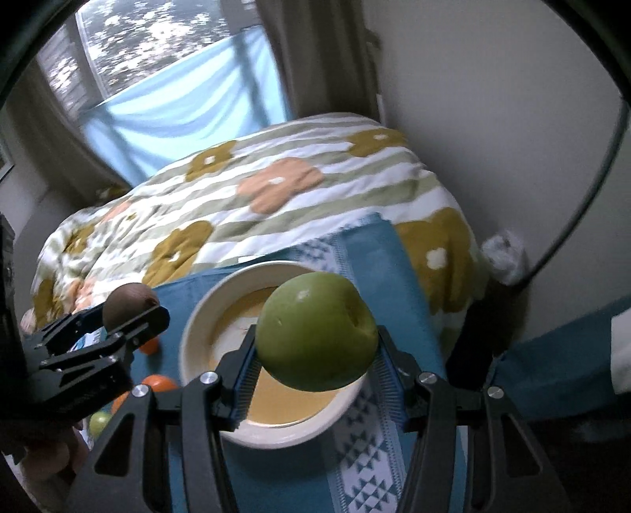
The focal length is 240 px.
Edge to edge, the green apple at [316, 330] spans 1.9 inches.
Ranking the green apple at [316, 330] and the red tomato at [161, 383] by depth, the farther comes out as the red tomato.
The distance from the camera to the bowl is 10.7 inches.
